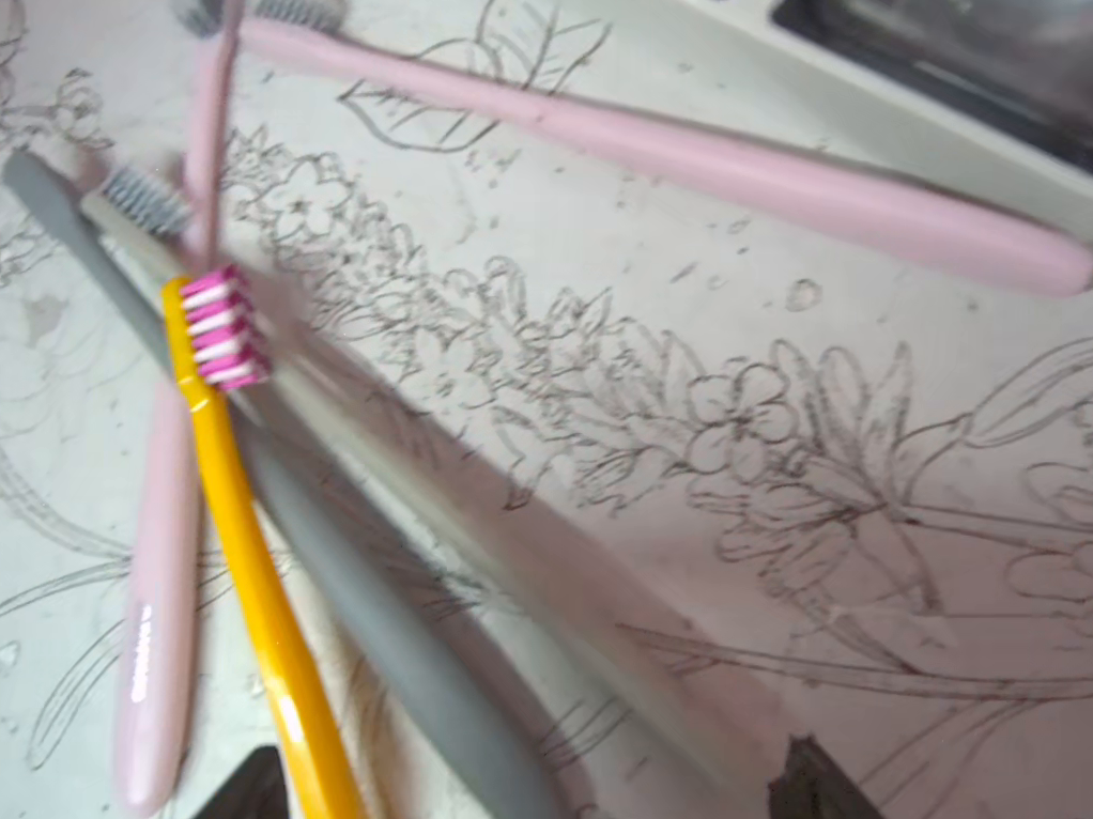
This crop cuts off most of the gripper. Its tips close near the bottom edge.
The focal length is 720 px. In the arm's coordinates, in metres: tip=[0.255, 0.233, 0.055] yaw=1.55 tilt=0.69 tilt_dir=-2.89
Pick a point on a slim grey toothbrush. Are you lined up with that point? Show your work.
Slim grey toothbrush: at (466, 723)
Going straight down, the gripper lands at: (585, 710)
Gap right in the picture ≈ -0.020 m
Gap up in the picture ≈ 0.000 m
Picture right, in the arm's axes = (cos(yaw), sin(yaw)) = (cos(1.55), sin(1.55)) = (0.021, 1.000)
Picture up, in the arm's axes = (-sin(yaw), cos(yaw)) = (-1.000, 0.021)
Move = gap right × picture right + gap up × picture up = -0.020 × (0.021, 1.000) + 0.000 × (-1.000, 0.021) = (0.000, -0.020) m
New position = tip + move = (0.255, 0.233) + (0.000, -0.020) = (0.255, 0.213) m
Length of the move = √(0.000² + (-0.020)²) = 0.02000 m
Lined up (within 0.02 m)? 0.02000 ≥ 0.02, so no
